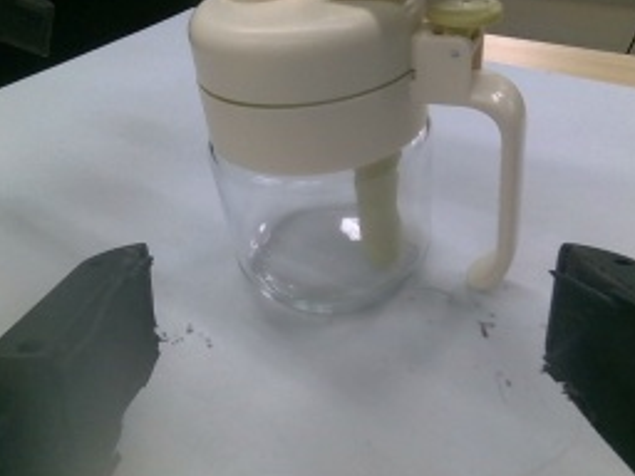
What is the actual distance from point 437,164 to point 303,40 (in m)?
0.160

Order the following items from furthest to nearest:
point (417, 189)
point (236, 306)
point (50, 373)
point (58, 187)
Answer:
1. point (58, 187)
2. point (236, 306)
3. point (417, 189)
4. point (50, 373)

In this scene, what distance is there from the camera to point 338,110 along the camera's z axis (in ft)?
0.523

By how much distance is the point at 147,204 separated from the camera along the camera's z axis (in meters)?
0.297

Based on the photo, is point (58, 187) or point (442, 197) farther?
point (58, 187)

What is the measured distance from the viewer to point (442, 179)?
0.281 meters

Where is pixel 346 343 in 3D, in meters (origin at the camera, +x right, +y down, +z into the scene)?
(0.011, 0.040, 0.207)

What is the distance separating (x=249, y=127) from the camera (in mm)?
166

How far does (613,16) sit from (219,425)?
1436 mm

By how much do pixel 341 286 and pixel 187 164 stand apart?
0.159 m

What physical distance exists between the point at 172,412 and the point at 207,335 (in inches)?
1.41

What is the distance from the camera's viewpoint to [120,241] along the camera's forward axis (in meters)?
0.273

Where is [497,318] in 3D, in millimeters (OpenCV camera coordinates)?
(68, 31, 208)

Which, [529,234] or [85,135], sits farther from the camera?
[85,135]

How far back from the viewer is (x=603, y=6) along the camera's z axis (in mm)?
1277

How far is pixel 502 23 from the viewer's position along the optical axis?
143.8 cm

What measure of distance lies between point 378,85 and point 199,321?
122 millimetres

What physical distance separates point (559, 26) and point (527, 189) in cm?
130.0

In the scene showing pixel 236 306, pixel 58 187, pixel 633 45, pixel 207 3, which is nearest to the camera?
pixel 207 3

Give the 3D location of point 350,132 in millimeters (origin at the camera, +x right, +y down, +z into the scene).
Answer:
(10, -32, 165)

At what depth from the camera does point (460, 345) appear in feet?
0.654

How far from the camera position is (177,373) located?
20.5cm

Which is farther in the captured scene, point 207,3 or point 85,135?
point 85,135
